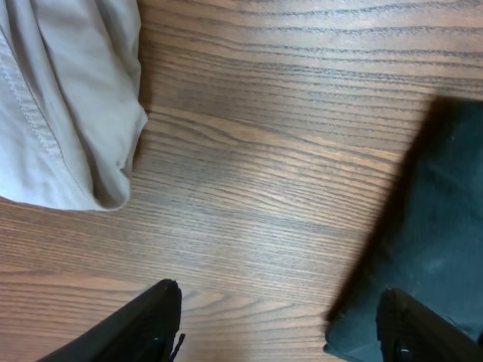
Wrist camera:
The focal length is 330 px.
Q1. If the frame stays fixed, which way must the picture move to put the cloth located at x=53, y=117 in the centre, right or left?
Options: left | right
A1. right

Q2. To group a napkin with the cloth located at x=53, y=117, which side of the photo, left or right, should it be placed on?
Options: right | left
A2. left

